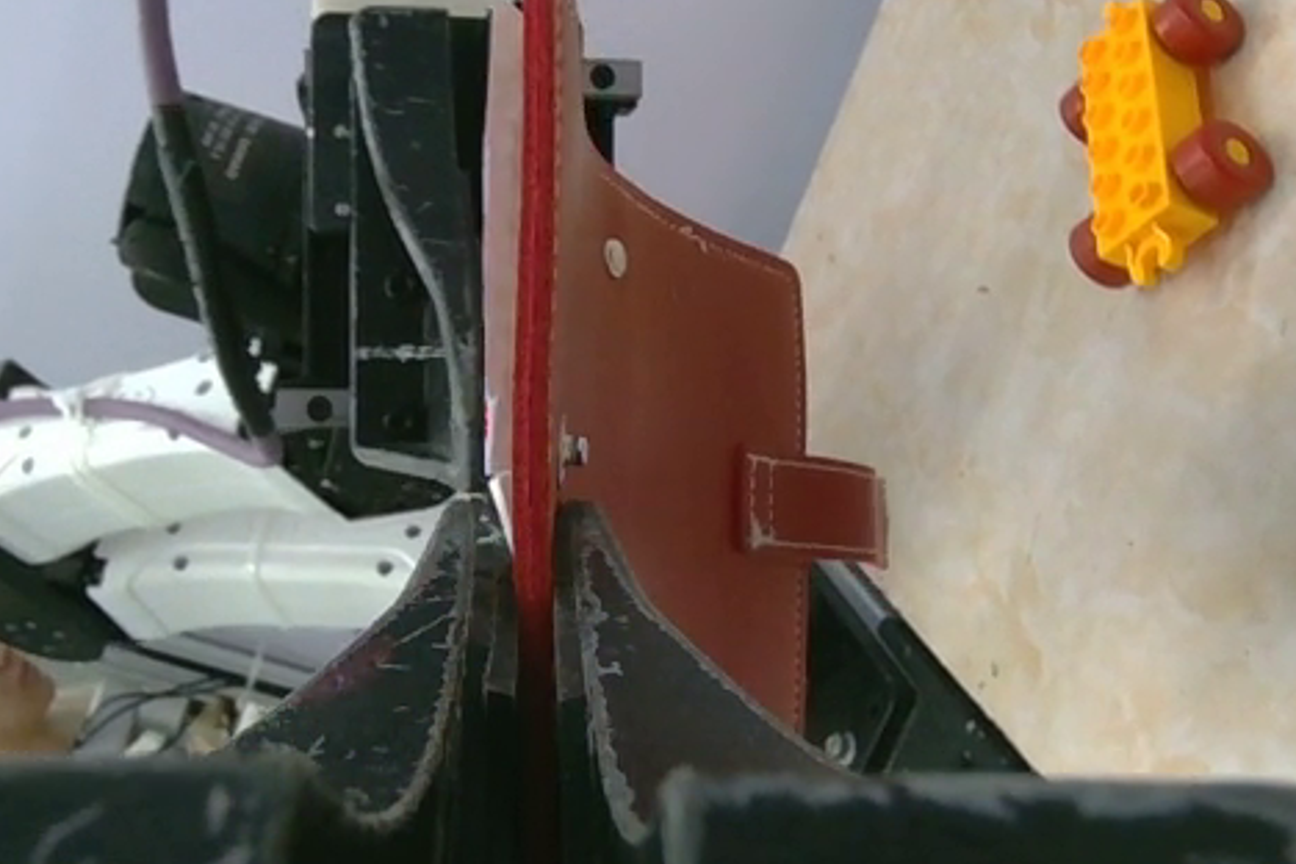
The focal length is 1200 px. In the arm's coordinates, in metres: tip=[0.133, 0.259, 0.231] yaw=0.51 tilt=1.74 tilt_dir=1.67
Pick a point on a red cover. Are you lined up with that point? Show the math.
Red cover: pixel (682, 378)
Spot straight below the gripper: right of the picture
Gap right in the picture ≈ 0.009 m, ignoring height (the point only appears left of the landing spot because of the viewpoint)
Gap up in the picture ≈ 0.043 m
Picture right, in the arm's axes = (cos(yaw), sin(yaw)) = (cos(0.51), sin(0.51)) = (0.873, 0.488)
Picture up, in the arm's axes = (-sin(yaw), cos(yaw)) = (-0.488, 0.873)
Move = gap right × picture right + gap up × picture up = 0.009 × (0.873, 0.488) + 0.043 × (-0.488, 0.873) = (-0.013, 0.042) m
Target = tip + move = (0.133, 0.259) + (-0.013, 0.042) = (0.120, 0.301) m
Length of the move = √((-0.013)² + 0.042²) = 0.044 m
Lined up (within 0.02 m)? 0.044 ≥ 0.02, so no
